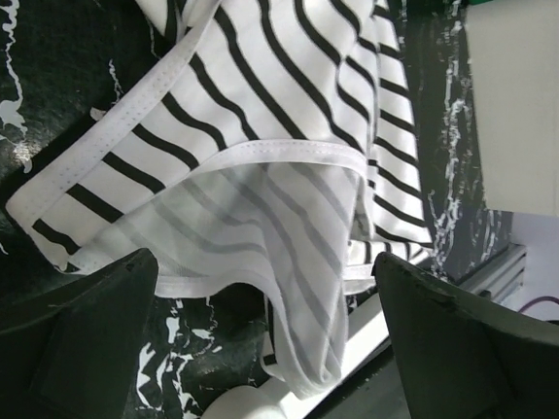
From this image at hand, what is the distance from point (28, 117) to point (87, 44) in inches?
1.49

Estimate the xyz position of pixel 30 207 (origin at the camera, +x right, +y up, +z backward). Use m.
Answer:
(-0.086, 0.001, -0.129)

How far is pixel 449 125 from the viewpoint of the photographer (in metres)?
0.398

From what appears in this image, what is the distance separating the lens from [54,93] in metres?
0.144

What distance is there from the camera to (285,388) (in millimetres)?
241

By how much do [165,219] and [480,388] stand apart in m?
0.145

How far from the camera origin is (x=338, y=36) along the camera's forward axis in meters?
0.178

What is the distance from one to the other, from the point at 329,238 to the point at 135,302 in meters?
0.088

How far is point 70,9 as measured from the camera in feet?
0.475

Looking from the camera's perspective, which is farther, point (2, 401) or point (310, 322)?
point (310, 322)

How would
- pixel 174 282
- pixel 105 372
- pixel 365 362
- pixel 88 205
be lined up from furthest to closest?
pixel 365 362
pixel 174 282
pixel 88 205
pixel 105 372

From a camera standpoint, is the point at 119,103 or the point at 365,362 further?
the point at 365,362

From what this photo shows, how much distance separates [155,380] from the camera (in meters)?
0.191

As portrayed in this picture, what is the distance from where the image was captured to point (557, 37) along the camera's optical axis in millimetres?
355

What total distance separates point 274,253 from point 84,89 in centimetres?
10.8

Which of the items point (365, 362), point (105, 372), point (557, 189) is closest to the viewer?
point (105, 372)

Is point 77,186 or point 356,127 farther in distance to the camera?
point 356,127

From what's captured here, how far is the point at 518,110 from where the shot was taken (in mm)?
413

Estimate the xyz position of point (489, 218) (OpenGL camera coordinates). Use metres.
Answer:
(0.292, -0.012, -0.529)

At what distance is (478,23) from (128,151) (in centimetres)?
39.7

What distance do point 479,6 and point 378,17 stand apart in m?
0.234

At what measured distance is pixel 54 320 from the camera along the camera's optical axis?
79 mm

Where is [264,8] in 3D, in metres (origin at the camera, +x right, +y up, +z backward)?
(-0.006, 0.082, -0.155)
